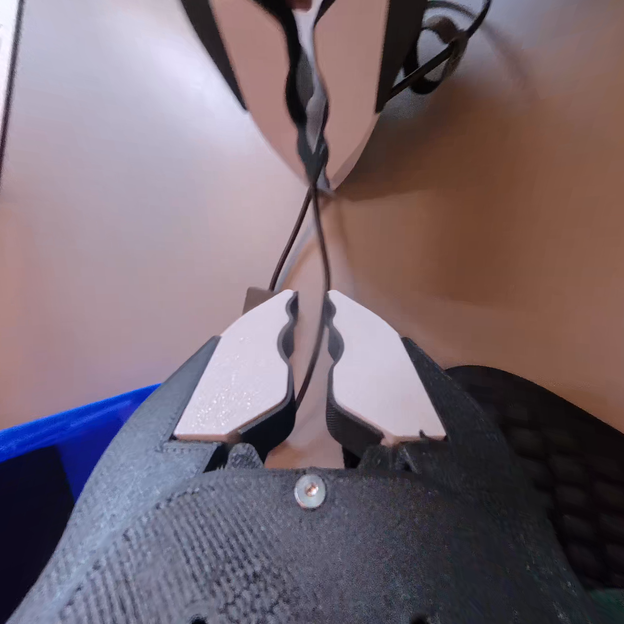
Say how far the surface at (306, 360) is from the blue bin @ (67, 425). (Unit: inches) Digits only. 5.3
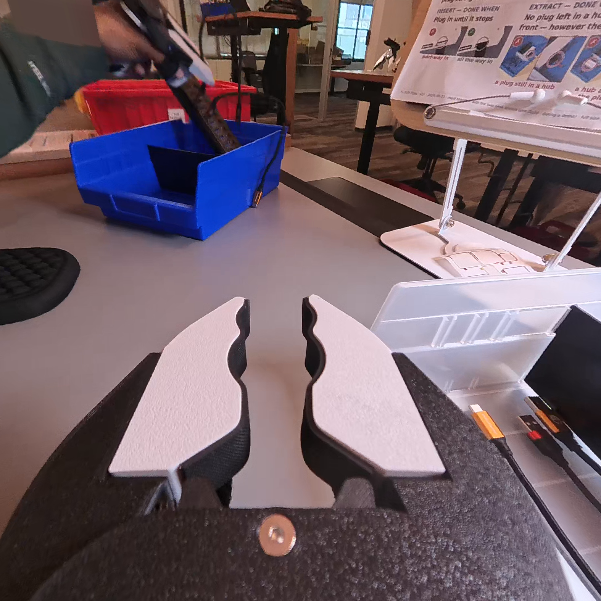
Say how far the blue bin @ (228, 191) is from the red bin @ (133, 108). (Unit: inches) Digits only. 19.5
